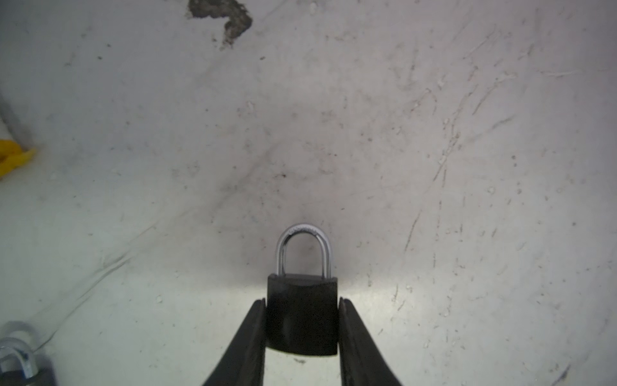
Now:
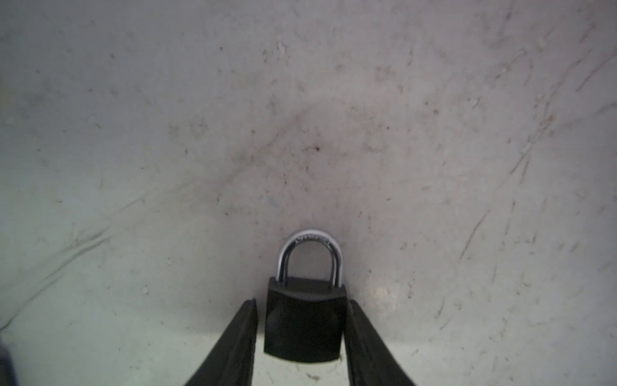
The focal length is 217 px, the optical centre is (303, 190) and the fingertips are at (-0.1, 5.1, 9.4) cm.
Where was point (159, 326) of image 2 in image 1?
[172, 328]
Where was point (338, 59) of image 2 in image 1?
[293, 109]
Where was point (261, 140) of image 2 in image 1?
[241, 173]
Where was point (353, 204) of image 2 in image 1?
[316, 215]
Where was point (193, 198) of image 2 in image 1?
[192, 222]
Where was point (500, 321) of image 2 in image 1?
[445, 298]
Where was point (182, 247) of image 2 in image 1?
[186, 261]
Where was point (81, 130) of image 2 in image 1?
[105, 179]
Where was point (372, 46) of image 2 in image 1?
[317, 98]
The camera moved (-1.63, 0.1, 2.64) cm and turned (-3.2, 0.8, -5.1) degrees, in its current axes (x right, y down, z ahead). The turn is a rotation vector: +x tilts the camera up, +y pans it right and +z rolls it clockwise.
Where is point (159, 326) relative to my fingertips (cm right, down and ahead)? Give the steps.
Match in image 1: (172, 328)
Lens distortion: small
Without the rotation = (172, 328) rotated by (3.2, -0.8, 5.1) degrees = (161, 301)
Disparity in y = 301 - 326 = -25 px
Pixels from centre = 301 - 190 = 111 px
Depth = (focal length * move down - pixels from centre * move ahead) / disparity = (217 * 0.1 - 111 * 2.64) / (-25) = (21.7 - 293.04) / (-25) = -271.34 / (-25) = 10.9 cm
Right of the camera ≈ -7.2 cm
Down from the camera ≈ 6.4 cm
From the fingertips = (right, down, depth) - fingertips = (-7.2, 6.4, 10.9) - (-0.1, 5.1, 9.4) = (-7.1, 1.3, 1.5) cm
Between the fingers? no
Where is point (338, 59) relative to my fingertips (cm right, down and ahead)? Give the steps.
Match in image 1: (293, 109)
Lens distortion: small
Without the rotation = (293, 109) rotated by (3.2, -0.8, 5.1) degrees = (298, 94)
Disparity in x = 298 - 338 = -40 px
Pixels from centre = 298 - 303 = -5 px
Depth = (focal length * move right - pixels from centre * move ahead) / disparity = (217 * (-1.63) - (-5) * 2.64) / (-40) = (-353.71 - (-13.2)) / (-40) = -340.51 / (-40) = 8.5 cm
Right of the camera ≈ 1.4 cm
Down from the camera ≈ -4.8 cm
From the fingertips = (right, down, depth) - fingertips = (1.4, -4.8, 8.5) - (-0.1, 5.1, 9.4) = (1.5, -9.9, -0.9) cm
Between the fingers? no
